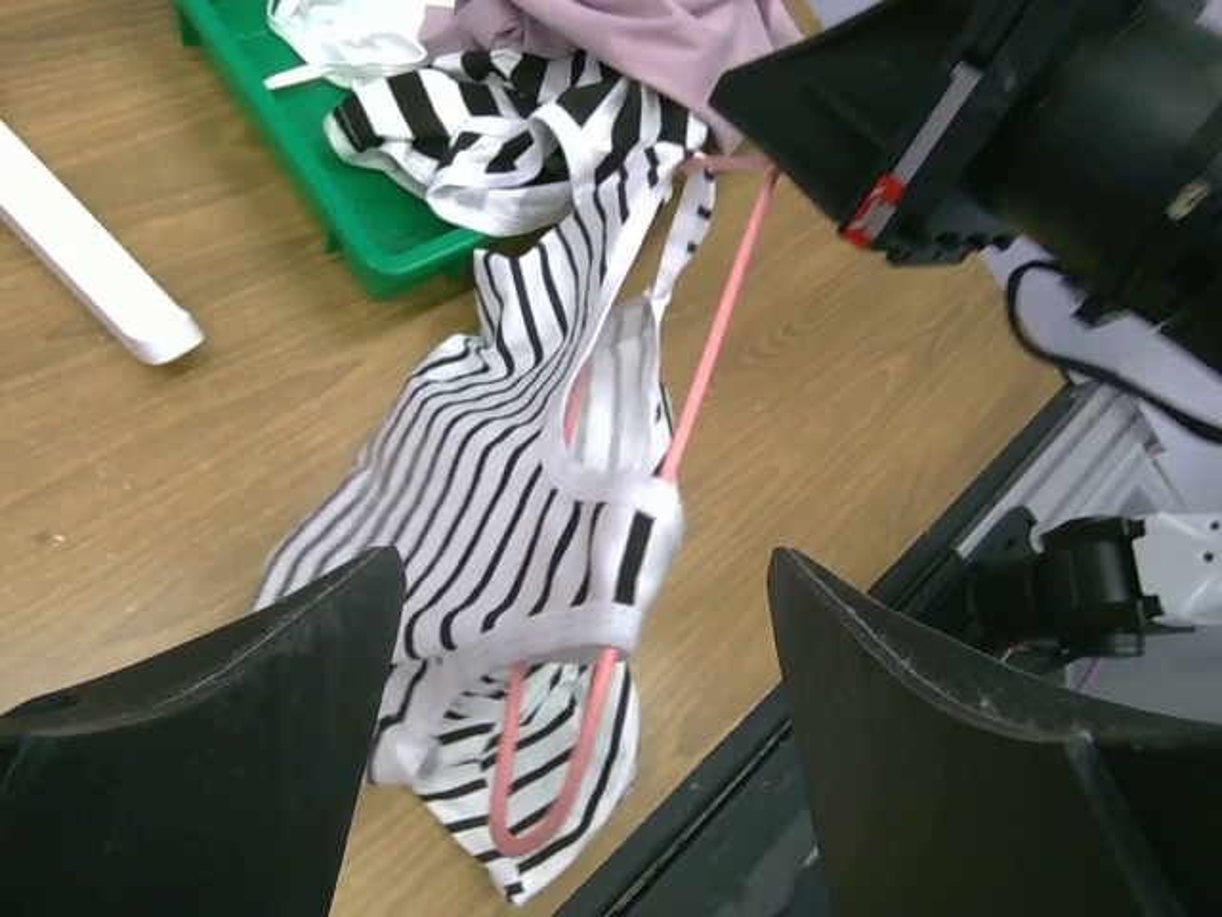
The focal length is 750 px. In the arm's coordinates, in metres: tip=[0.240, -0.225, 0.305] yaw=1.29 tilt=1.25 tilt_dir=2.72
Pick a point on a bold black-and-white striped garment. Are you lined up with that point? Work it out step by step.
Bold black-and-white striped garment: at (468, 128)
Where the gripper would land if it went straight down: (385, 670)
Gap right in the picture ≈ 0.005 m
Gap up in the picture ≈ 0.302 m
Picture right, in the arm's axes = (cos(yaw), sin(yaw)) = (cos(1.29), sin(1.29)) = (0.277, 0.961)
Picture up, in the arm's axes = (-sin(yaw), cos(yaw)) = (-0.961, 0.277)
Move = gap right × picture right + gap up × picture up = 0.005 × (0.277, 0.961) + 0.302 × (-0.961, 0.277) = (-0.289, 0.088) m
Target = tip + move = (0.240, -0.225) + (-0.289, 0.088) = (-0.049, -0.137) m
Distance to move = √((-0.289)² + 0.088²) = 0.302 m
Lined up (within 0.02 m)? 0.302 ≥ 0.02, so no
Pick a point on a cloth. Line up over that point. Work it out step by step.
Cloth: at (676, 46)
Where the gripper would land if it went straight down: (385, 670)
Gap right in the picture ≈ 0.095 m
Gap up in the picture ≈ 0.310 m
Picture right, in the arm's axes = (cos(yaw), sin(yaw)) = (cos(1.29), sin(1.29)) = (0.277, 0.961)
Picture up, in the arm's axes = (-sin(yaw), cos(yaw)) = (-0.961, 0.277)
Move = gap right × picture right + gap up × picture up = 0.095 × (0.277, 0.961) + 0.310 × (-0.961, 0.277) = (-0.272, 0.177) m
Target = tip + move = (0.240, -0.225) + (-0.272, 0.177) = (-0.032, -0.048) m
Distance to move = √((-0.272)² + 0.177²) = 0.325 m
Lined up before moving (within 0.02 m)? 0.325 ≥ 0.02, so no
